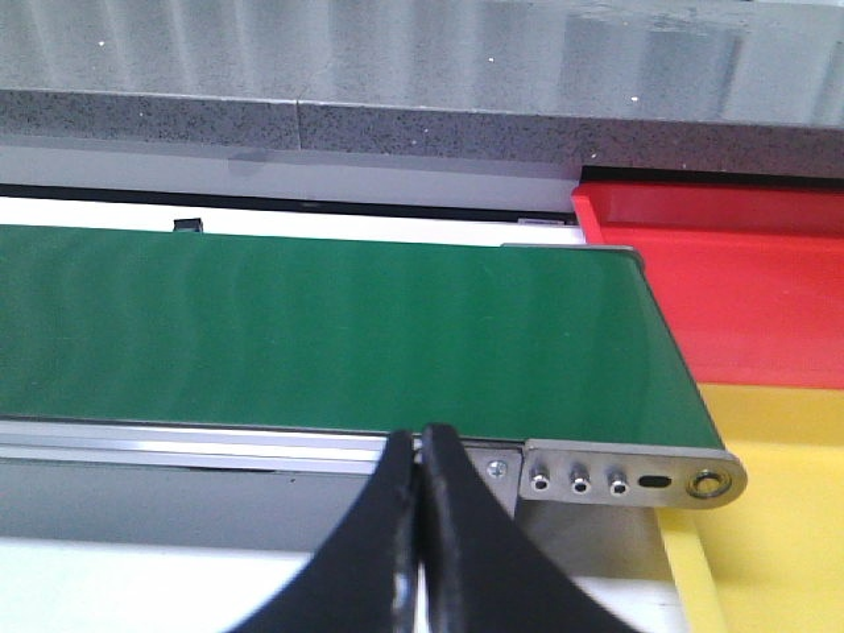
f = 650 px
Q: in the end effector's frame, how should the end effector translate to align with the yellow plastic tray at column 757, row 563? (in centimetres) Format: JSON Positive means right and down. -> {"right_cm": 14.0, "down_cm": 13.0}
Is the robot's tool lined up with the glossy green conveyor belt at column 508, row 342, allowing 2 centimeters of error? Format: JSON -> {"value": false}
